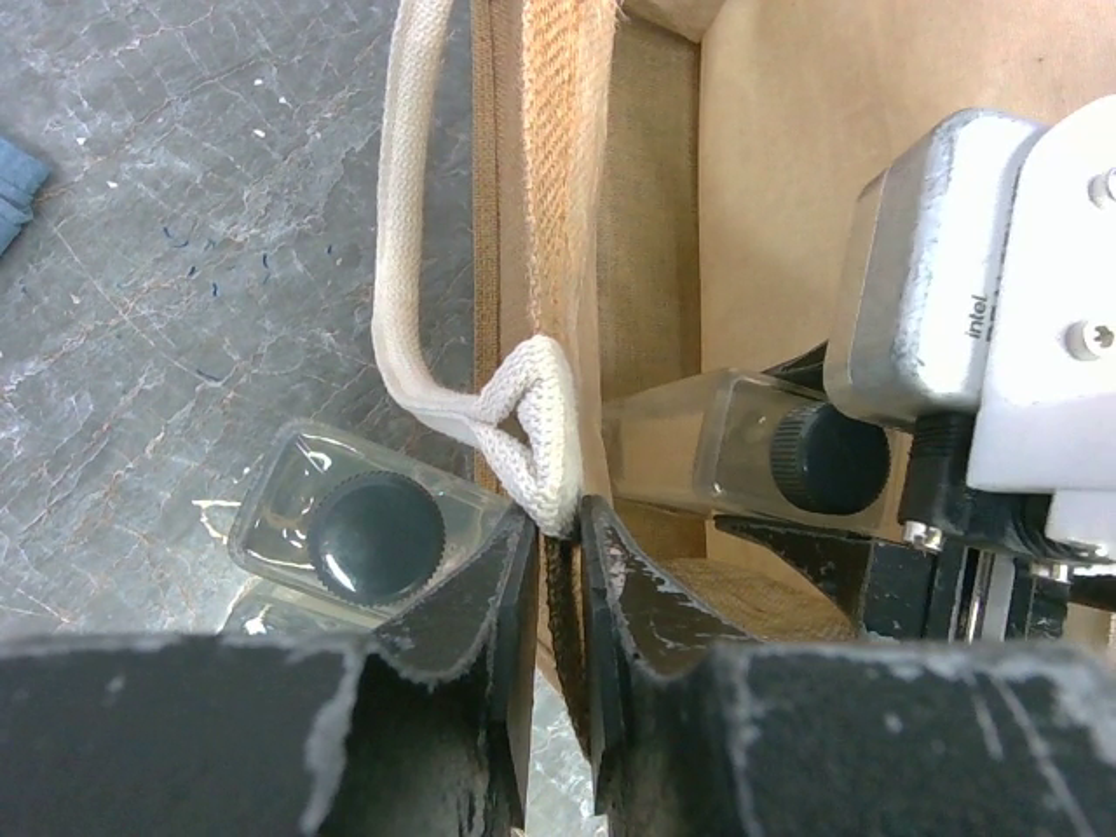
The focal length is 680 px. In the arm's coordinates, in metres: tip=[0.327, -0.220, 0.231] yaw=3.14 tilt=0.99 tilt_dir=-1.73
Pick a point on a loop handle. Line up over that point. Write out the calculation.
Loop handle: at (525, 421)
Going straight down, the gripper lands at: (469, 491)
Offset right in the picture ≈ -0.010 m (as if seen from straight overhead; perspective puts the point's pixel right of the landing spot)
Offset up in the picture ≈ 0.017 m
Picture right, in the arm's axes = (cos(yaw), sin(yaw)) = (cos(3.14), sin(3.14)) = (-1.000, 0.002)
Picture up, in the arm's axes = (-sin(yaw), cos(yaw)) = (-0.002, -1.000)
Move = offset right × picture right + offset up × picture up = -0.010 × (-1.000, 0.002) + 0.017 × (-0.002, -1.000) = (0.010, -0.017) m
Target = tip + move = (0.327, -0.220) + (0.010, -0.017) = (0.337, -0.237) m
Length of the move = √(0.010² + (-0.017)²) = 0.01972 m
Lined up before the move (within 0.02 m)? 0.01972 < 0.02, so yes
